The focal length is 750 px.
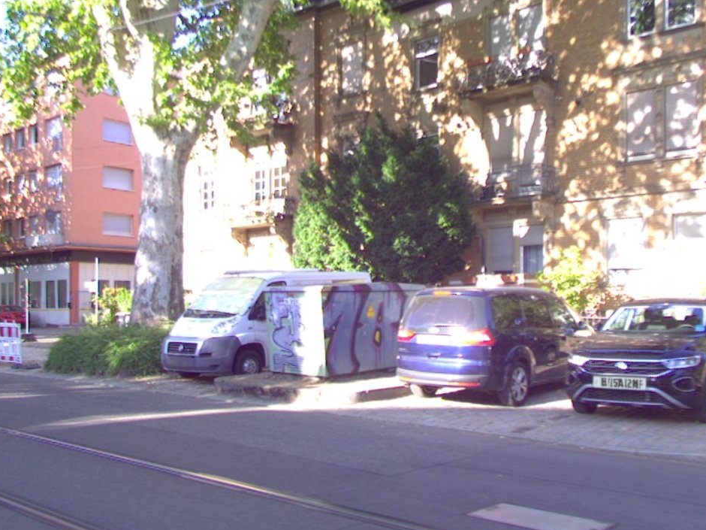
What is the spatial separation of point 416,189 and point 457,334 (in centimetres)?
1278

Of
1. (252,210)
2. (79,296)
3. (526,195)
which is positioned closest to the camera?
(526,195)

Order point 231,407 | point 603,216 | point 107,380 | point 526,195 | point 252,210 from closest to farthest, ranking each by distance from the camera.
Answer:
point 231,407 < point 107,380 < point 603,216 < point 526,195 < point 252,210

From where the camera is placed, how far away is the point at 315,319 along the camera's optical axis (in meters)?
12.3

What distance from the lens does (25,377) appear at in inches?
691

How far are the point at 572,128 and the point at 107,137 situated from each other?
32.0 metres

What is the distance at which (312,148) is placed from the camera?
30.5m

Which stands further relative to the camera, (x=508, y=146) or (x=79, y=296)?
(x=79, y=296)

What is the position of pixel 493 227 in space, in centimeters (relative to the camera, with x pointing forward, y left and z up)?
(2510, -470, 120)

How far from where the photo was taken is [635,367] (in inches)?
366

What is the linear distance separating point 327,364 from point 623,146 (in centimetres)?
1405

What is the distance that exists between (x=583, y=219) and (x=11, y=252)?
128 feet

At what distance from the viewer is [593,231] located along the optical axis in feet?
74.8

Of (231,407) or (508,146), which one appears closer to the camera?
(231,407)

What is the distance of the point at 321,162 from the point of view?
30.5 metres

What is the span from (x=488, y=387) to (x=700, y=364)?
8.83ft

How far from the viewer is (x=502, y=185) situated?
81.6 feet

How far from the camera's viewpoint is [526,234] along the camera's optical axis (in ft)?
80.3

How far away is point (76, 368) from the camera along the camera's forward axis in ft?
54.0

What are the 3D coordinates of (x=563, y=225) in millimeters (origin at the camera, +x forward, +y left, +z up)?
(23417, -6565, 1191)

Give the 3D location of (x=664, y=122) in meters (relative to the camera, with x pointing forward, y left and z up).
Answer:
(21.61, -8.90, 3.93)

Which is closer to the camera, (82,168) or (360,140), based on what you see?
(360,140)

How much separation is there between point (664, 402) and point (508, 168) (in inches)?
661
